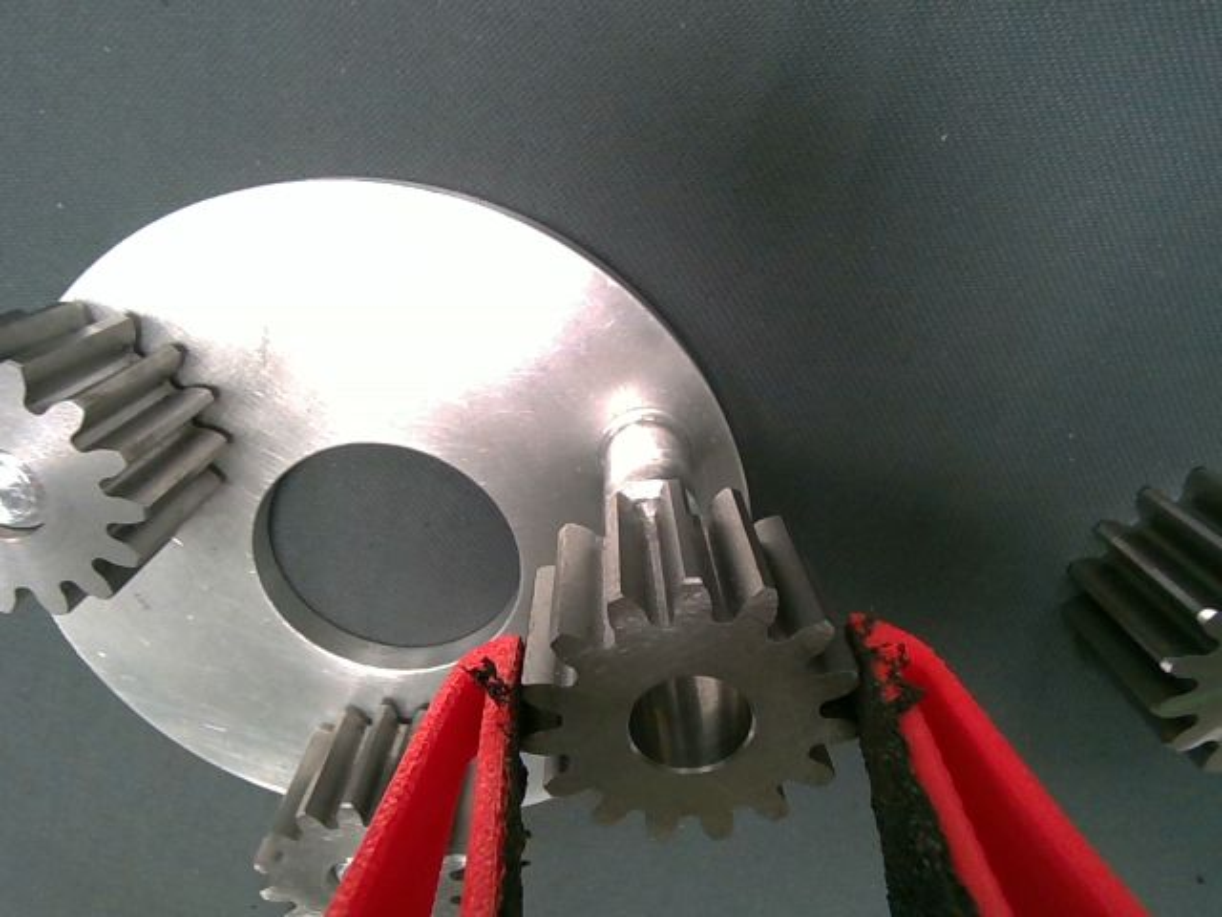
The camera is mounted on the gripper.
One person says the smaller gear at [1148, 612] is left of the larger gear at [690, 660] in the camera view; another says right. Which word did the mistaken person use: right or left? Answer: left
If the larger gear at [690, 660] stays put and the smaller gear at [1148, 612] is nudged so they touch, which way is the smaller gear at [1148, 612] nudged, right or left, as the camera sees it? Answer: left
